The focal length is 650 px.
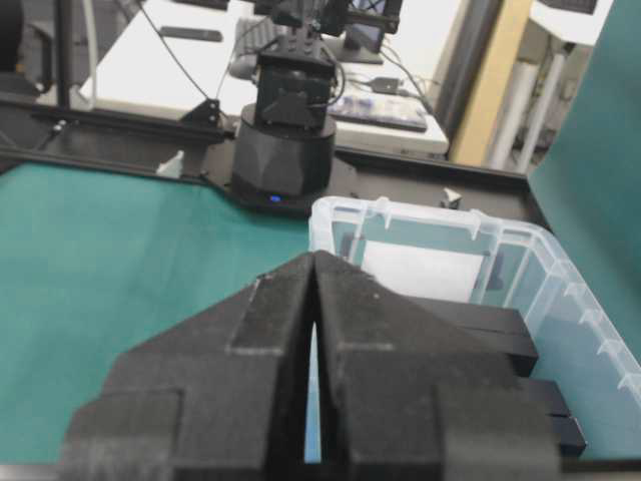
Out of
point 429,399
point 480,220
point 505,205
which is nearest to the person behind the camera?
point 429,399

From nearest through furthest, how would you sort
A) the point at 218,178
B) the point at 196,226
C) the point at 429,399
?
the point at 429,399, the point at 196,226, the point at 218,178

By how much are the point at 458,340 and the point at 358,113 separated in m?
1.08

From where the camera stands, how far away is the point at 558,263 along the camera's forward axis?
45.4cm

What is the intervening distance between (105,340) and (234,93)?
27.50 inches

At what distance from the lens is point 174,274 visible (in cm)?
64.3

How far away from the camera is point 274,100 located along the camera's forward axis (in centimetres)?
73.8

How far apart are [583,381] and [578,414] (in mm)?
21

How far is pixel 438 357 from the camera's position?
91 mm

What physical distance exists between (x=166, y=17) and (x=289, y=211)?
96.3cm

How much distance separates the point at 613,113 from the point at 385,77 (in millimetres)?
712

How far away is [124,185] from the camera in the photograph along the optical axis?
0.79 metres

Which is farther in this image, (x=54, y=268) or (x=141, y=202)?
(x=141, y=202)

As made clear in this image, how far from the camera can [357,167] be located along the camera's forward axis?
3.021ft

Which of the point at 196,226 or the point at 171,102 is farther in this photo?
the point at 171,102

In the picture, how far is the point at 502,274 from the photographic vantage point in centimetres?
51.1

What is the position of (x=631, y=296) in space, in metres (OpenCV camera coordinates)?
(0.299, 0.044, 0.617)

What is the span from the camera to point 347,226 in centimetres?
49.5

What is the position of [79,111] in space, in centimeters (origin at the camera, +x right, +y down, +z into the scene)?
(-33.1, -19.3, 90.9)

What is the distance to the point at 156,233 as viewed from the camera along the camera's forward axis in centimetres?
70.2

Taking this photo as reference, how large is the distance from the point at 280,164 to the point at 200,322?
653mm

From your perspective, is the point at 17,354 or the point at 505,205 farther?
the point at 505,205

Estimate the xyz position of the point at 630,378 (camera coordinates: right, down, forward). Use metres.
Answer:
(0.178, 0.073, 0.370)
